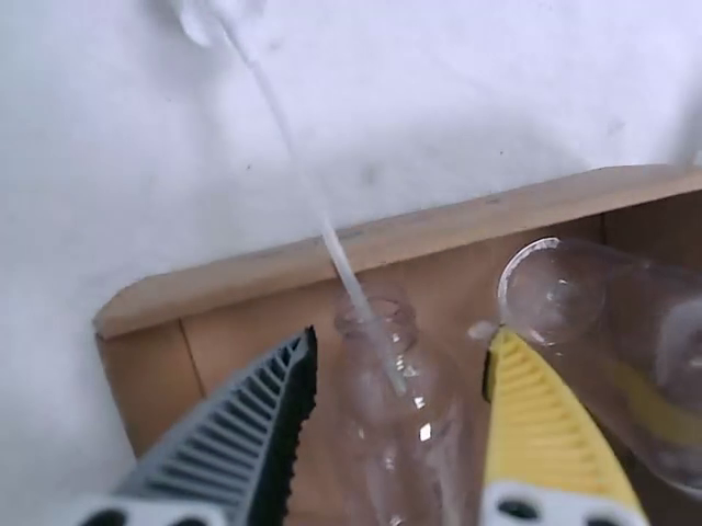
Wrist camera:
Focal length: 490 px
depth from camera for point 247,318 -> approximately 16.0 centimetres
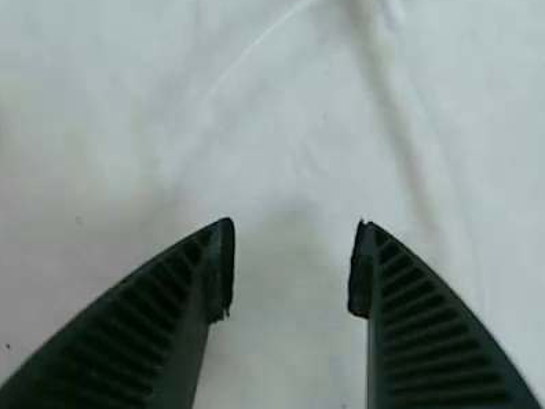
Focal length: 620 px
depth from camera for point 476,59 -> approximately 14.3 centimetres
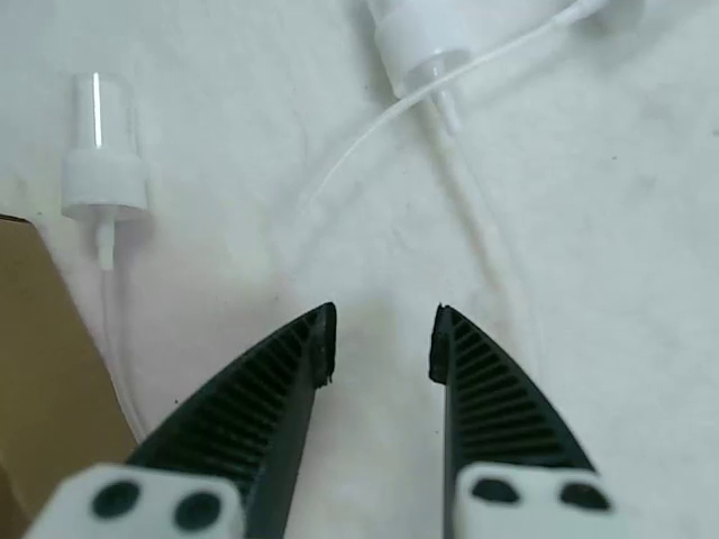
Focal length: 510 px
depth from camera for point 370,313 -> approximately 15.5 centimetres
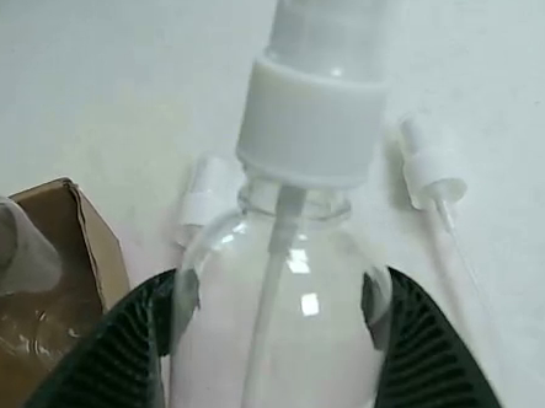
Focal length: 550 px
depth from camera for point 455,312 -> approximately 22.3 centimetres
